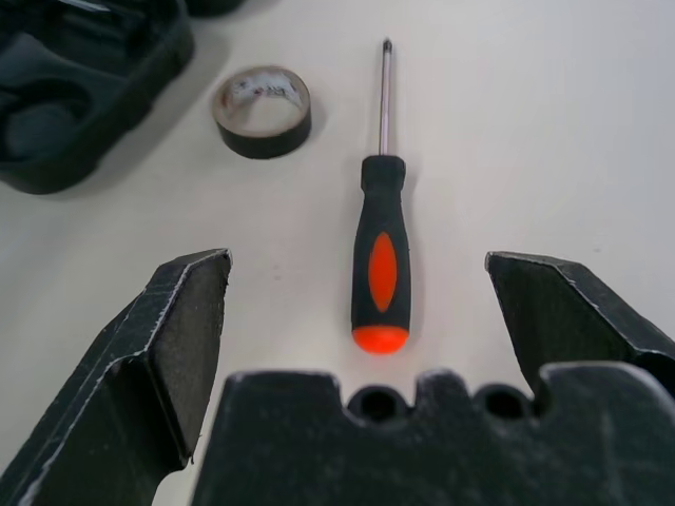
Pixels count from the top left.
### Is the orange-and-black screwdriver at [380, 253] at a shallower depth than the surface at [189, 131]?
yes

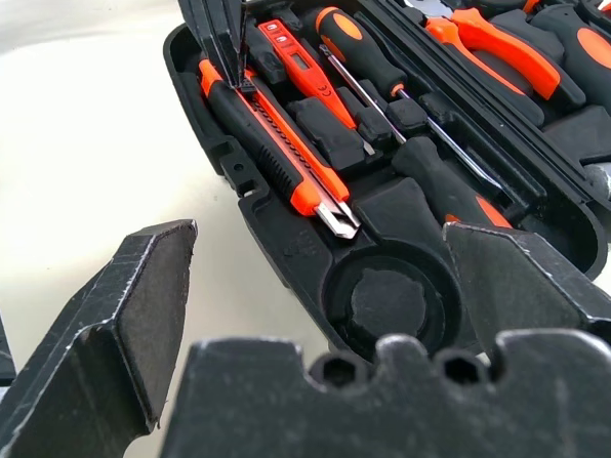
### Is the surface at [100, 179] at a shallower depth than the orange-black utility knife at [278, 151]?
no

